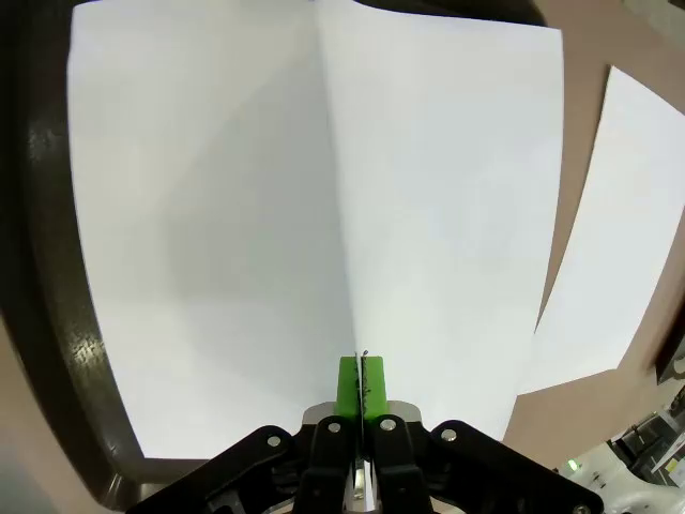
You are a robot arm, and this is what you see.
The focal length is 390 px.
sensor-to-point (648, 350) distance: 17.0 inches
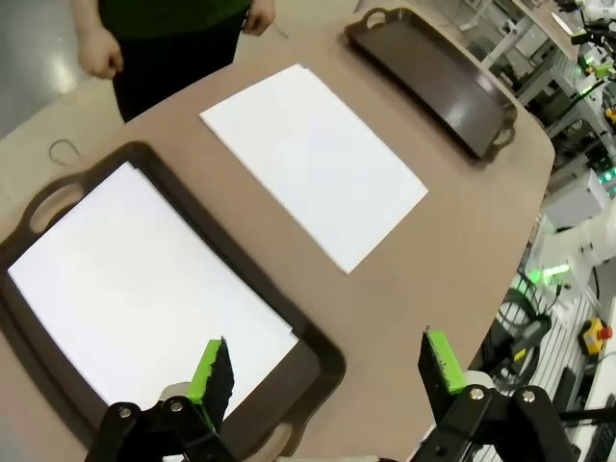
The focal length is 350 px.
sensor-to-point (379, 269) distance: 18.4 inches
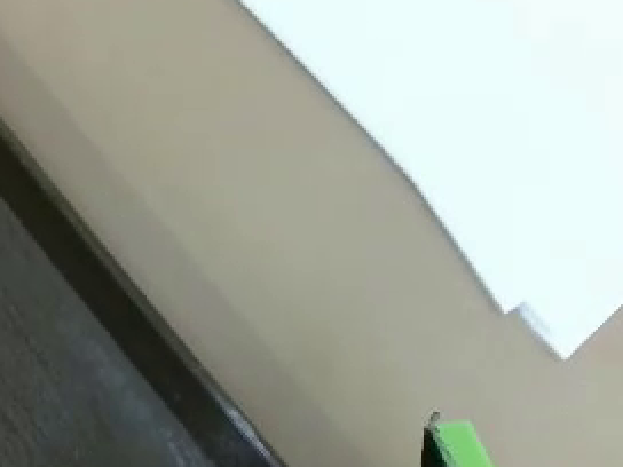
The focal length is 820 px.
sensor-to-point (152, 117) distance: 10.6 inches
